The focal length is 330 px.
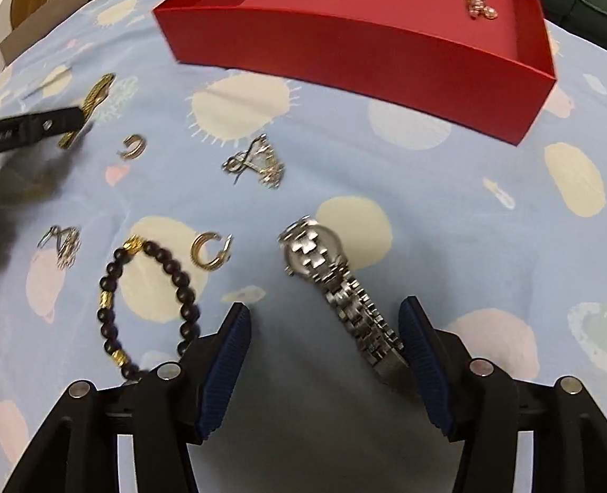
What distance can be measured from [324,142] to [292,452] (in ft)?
0.452

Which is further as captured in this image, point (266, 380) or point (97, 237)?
point (97, 237)

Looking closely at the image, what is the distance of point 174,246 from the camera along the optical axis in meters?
0.144

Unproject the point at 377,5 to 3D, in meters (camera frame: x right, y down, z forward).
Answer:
(0.057, -0.190, 0.201)

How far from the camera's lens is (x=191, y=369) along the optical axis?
0.082 metres

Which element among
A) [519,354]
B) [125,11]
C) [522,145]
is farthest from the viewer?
[125,11]

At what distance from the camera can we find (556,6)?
1.347 ft

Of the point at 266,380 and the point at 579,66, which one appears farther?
the point at 579,66

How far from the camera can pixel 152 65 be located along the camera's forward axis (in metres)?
0.206

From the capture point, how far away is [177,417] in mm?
66

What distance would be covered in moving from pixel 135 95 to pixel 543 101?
25.1 cm

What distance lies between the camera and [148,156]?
6.61 inches

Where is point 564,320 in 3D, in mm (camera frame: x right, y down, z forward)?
(112, 35, 105)

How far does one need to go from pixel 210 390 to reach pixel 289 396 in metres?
0.045

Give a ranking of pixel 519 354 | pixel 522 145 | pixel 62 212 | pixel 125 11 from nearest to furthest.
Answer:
pixel 519 354 → pixel 522 145 → pixel 62 212 → pixel 125 11

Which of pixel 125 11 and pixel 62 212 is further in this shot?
pixel 125 11

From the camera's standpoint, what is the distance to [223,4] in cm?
20.6

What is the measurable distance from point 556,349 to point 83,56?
0.434m

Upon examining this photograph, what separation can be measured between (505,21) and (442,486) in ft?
1.032

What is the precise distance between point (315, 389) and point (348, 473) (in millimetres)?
37

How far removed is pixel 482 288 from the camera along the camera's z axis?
117 millimetres

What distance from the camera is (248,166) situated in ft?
0.506

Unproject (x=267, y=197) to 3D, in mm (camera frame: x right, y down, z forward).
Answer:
(-16, -22, 146)
